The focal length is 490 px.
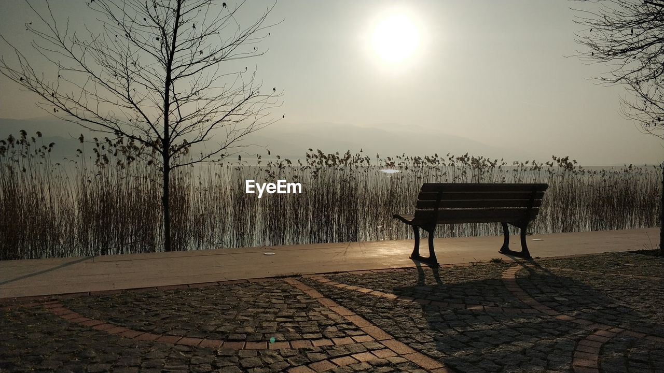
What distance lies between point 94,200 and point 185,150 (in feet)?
4.13

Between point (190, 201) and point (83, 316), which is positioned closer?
point (83, 316)

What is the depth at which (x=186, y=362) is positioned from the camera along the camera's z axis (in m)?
2.15

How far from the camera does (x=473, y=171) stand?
934cm

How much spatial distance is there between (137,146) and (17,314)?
3.77 meters

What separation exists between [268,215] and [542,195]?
12.0 ft

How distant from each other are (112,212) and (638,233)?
695cm

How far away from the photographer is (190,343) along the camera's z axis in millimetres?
2377

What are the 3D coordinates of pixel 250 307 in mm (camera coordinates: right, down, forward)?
(-493, 735, 2977)

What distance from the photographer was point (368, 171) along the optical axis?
820 cm

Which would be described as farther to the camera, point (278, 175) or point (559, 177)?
point (559, 177)

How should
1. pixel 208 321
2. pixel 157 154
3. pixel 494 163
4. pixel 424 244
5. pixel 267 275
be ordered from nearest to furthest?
pixel 208 321 → pixel 267 275 → pixel 424 244 → pixel 157 154 → pixel 494 163

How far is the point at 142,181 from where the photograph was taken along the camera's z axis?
6.52 meters

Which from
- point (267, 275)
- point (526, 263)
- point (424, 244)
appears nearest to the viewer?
point (267, 275)

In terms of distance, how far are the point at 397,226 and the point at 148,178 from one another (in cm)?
374

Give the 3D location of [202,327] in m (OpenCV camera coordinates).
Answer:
(-0.69, 0.75, 2.60)

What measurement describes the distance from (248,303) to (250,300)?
6 centimetres

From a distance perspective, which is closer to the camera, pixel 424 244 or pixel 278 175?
pixel 424 244

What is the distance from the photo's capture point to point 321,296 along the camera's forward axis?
326cm

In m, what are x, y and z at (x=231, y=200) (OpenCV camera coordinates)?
(-1.45, 0.20, 7.07)

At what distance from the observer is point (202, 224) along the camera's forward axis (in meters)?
6.70

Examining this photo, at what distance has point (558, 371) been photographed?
2.11 m

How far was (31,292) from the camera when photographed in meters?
3.21
